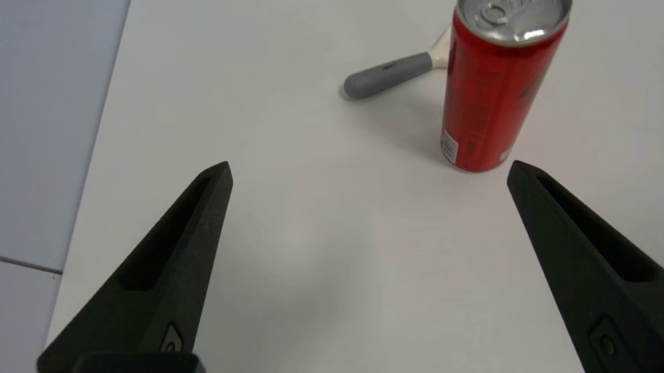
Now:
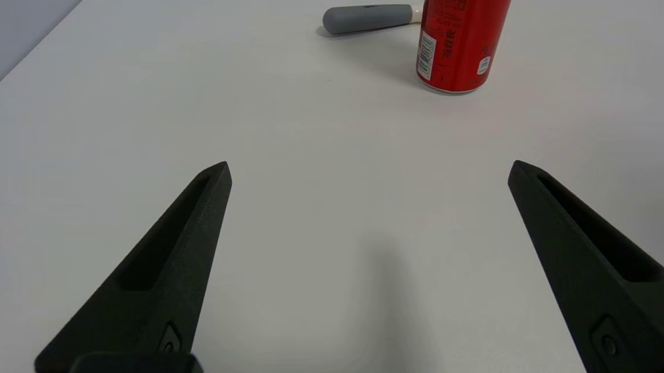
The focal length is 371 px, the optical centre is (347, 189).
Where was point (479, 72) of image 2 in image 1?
[499, 157]
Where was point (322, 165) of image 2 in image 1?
[365, 273]
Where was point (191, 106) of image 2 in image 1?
[243, 209]
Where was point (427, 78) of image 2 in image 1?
[450, 160]
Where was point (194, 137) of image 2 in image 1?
[254, 248]
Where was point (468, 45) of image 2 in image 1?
[488, 146]
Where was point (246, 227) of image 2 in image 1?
[314, 344]
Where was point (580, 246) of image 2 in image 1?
on the gripper
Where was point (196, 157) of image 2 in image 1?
[260, 271]
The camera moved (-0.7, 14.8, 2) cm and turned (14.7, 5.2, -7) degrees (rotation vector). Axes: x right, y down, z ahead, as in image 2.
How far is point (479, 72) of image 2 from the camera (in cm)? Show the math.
In image 1: (499, 157)
Lens distortion: small
Without the rotation = (499, 157) rotated by (-14.7, -5.2, 7) degrees = (460, 269)
Parallax in y = 269 - 72 = 197 px
Pixels from centre = 269 - 189 = 80 px
Depth = (focal length * move down - pixels from centre * move ahead) / parallax = (371 * 14.8 - 80 * 2) / 197 = (5490.8 - 160) / 197 = 5330.8 / 197 = 27.1 cm
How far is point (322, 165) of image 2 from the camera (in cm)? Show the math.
In image 1: (365, 273)
Lens distortion: small
Without the rotation = (365, 273) rotated by (-14.7, -5.2, 7) degrees = (314, 381)
Parallax in y = 381 - 165 = 216 px
Pixels from centre = 381 - 189 = 192 px
Depth = (focal length * move down - pixels from centre * move ahead) / parallax = (371 * 14.8 - 192 * 2) / 216 = (5490.8 - 384) / 216 = 5106.8 / 216 = 23.6 cm
